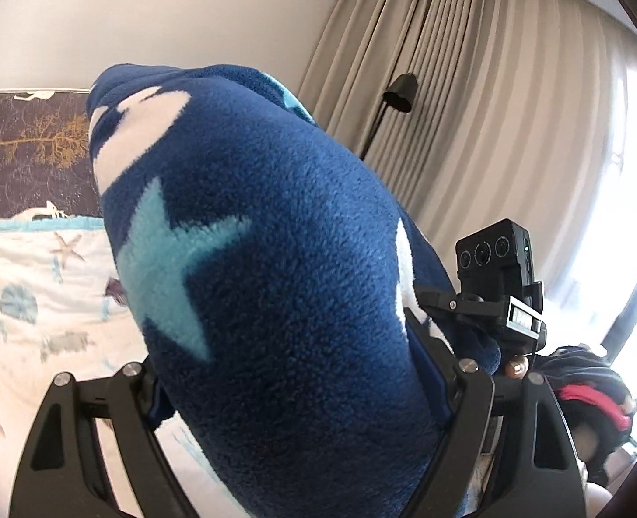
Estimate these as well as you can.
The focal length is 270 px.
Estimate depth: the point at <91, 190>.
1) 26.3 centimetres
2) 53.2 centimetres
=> 2
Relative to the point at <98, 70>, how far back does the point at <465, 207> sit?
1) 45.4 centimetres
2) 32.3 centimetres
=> 1
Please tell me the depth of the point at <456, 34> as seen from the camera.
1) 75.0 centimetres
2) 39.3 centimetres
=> 1
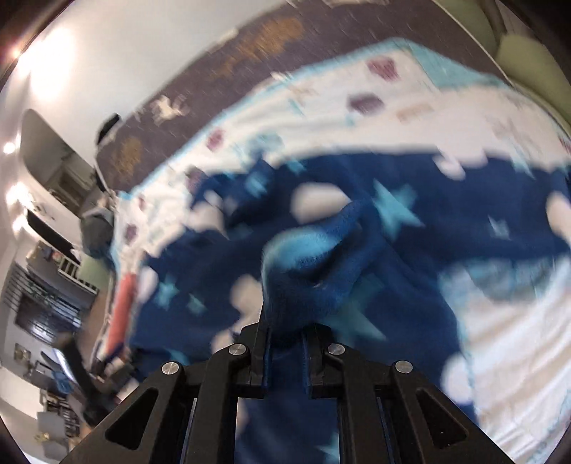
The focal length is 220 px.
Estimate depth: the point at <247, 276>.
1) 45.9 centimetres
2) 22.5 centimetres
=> 2
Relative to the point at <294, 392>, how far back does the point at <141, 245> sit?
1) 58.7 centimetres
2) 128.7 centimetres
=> 1
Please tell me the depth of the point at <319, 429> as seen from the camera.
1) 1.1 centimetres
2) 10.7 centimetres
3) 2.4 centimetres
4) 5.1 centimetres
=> 2
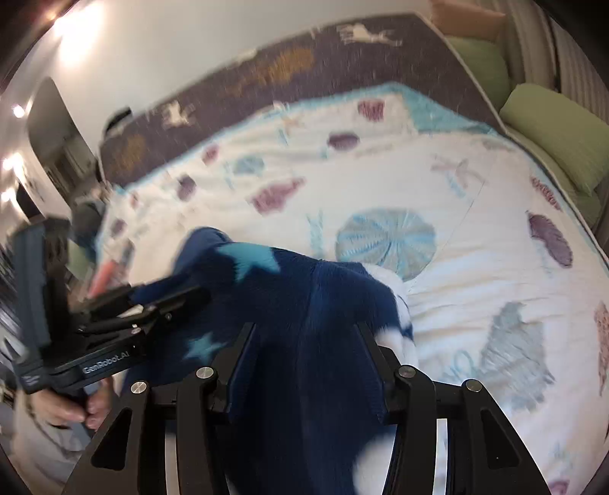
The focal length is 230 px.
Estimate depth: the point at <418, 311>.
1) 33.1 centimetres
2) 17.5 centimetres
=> 2
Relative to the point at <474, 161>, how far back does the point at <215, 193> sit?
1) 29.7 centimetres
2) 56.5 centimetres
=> 1
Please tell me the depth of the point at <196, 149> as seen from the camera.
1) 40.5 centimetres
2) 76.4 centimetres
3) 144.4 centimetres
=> 2
